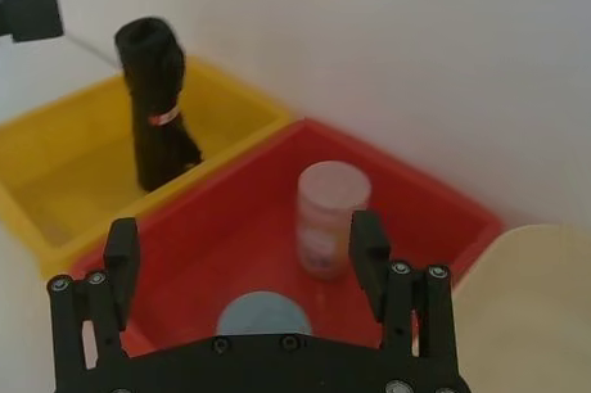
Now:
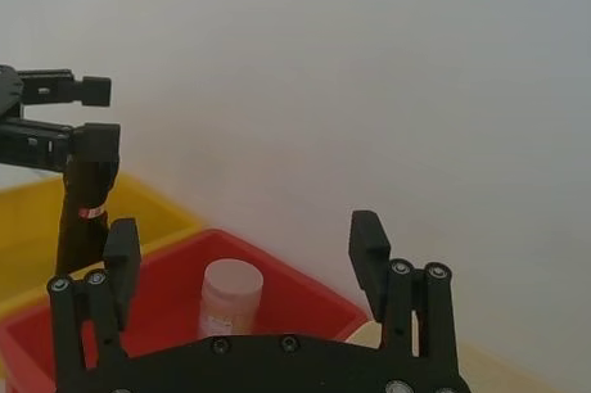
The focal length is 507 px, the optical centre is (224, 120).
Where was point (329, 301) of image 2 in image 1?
[452, 204]
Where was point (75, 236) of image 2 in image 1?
[149, 145]
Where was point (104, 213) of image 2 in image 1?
[179, 116]
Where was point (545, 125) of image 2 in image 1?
out of view
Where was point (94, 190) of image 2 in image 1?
[161, 95]
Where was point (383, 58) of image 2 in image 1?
out of view
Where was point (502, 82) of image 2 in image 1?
out of view
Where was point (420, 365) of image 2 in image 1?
on the gripper
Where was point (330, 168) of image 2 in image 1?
[453, 43]
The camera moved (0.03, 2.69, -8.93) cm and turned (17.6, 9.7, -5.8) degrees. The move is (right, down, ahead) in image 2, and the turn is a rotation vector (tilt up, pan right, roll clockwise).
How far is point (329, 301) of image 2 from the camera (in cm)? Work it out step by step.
In image 1: (452, 204)
Lens distortion: small
Without the rotation = (452, 204) rotated by (-17.6, -9.7, 5.8) degrees = (356, 388)
Parallax in y = 388 - 301 = 87 px
Pixels from centre = 388 - 120 = 268 px
Depth = (focal length * move down - pixels from centre * move ahead) / parallax = (507 * 2.69 - 268 * (-8.93)) / 87 = (1363.83 - (-2393.24)) / 87 = 3757.07 / 87 = 43.2 cm
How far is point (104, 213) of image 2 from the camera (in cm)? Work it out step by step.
In image 1: (179, 116)
Lens distortion: small
Without the rotation = (179, 116) rotated by (-17.6, -9.7, 5.8) degrees = (78, 269)
Parallax in y = 269 - 213 = 56 px
Pixels from centre = 269 - 120 = 149 px
Depth = (focal length * move down - pixels from centre * move ahead) / parallax = (507 * 2.69 - 149 * (-8.93)) / 56 = (1363.83 - (-1330.57)) / 56 = 2694.4 / 56 = 48.1 cm
